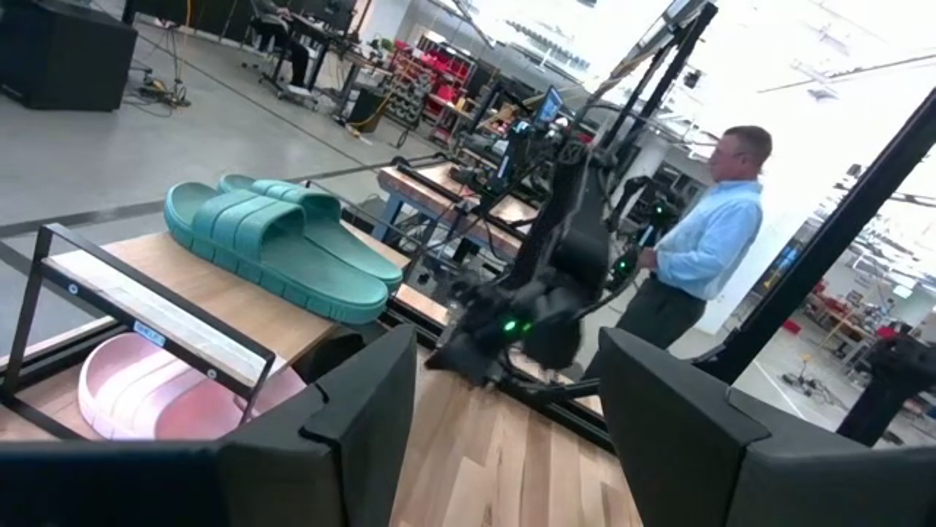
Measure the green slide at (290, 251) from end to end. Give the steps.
Actual size ≈ 25.3 cm
Edges: (168, 191), (386, 299)
Apparent size = sqrt((386 - 168)^2 + (299 - 191)^2) = 243 px
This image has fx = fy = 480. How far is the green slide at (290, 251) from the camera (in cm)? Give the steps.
Distance = focal length * actual size / apparent size = 480 * 25.3 / 243 = 50.0 cm
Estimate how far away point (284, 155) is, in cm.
399.4
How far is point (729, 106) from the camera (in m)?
4.368
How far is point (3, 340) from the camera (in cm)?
142.0
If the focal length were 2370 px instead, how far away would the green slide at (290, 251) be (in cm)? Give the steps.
Distance = focal length * actual size / apparent size = 2370 * 25.3 / 243 = 246.8 cm
